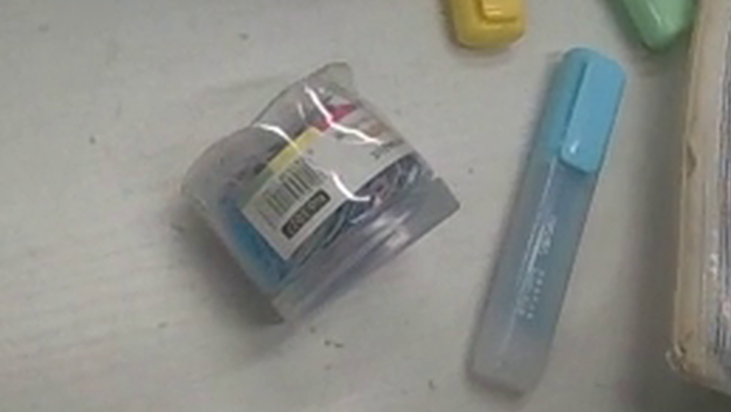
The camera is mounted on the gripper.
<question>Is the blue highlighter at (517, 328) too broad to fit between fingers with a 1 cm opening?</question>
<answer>yep</answer>
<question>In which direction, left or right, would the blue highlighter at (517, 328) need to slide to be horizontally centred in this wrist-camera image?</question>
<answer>left</answer>
